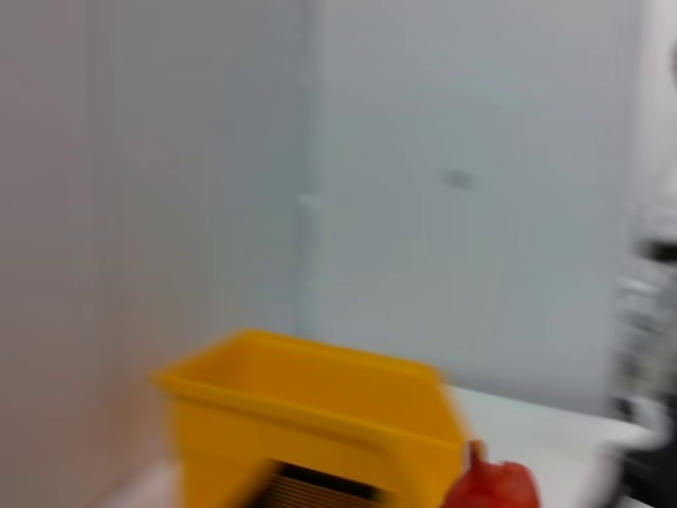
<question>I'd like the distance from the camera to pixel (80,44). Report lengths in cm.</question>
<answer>Approximately 46.0 centimeters</answer>
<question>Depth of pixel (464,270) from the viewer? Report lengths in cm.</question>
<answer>Approximately 81.2 centimeters</answer>
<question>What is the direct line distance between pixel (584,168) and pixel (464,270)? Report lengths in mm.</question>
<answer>Approximately 183 millimeters</answer>
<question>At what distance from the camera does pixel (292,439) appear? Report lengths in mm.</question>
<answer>Approximately 442 millimeters</answer>
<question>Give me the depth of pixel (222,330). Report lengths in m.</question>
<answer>Approximately 0.704 meters</answer>
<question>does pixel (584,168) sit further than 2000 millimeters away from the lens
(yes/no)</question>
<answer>No</answer>
